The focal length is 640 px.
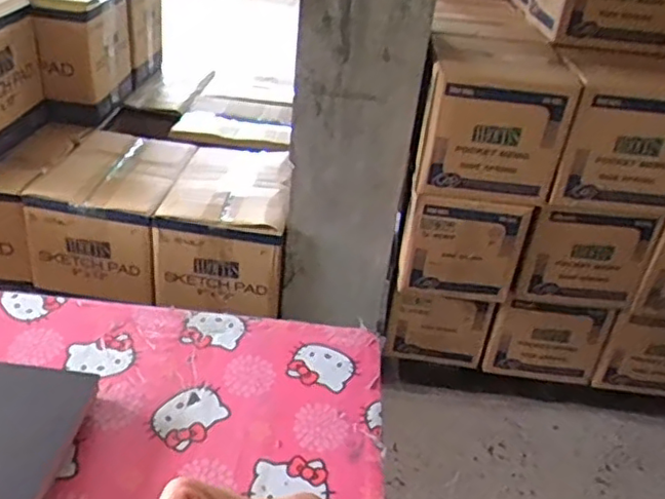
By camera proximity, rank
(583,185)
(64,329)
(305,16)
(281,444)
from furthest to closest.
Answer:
1. (583,185)
2. (305,16)
3. (64,329)
4. (281,444)

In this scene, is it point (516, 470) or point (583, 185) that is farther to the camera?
point (516, 470)

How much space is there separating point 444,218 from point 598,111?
1.343 feet

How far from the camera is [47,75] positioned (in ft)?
6.21

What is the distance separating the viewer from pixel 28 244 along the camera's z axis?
170.9 centimetres

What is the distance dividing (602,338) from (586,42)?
808 mm

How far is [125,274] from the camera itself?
5.606 feet

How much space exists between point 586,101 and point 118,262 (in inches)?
47.98

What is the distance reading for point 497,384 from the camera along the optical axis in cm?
188.9

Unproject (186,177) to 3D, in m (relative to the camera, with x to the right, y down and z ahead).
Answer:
(-0.408, -0.202, 1.781)

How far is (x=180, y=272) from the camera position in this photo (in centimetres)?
168.0

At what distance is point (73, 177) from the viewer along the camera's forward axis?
5.744ft

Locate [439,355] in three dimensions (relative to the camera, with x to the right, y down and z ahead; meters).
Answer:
(0.308, 0.305, 1.836)

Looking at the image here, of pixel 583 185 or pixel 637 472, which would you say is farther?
pixel 637 472

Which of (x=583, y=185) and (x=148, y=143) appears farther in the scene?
(x=148, y=143)

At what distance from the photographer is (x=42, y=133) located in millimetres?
1918

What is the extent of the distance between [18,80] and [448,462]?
1593 mm

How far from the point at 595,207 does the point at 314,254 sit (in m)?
0.70

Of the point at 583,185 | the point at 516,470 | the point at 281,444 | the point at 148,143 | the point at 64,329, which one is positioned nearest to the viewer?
the point at 281,444

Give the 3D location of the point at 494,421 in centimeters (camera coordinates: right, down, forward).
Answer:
(47.4, 50.4, 187.2)

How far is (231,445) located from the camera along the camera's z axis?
0.68 metres

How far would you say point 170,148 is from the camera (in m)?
1.97

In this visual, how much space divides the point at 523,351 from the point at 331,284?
588mm
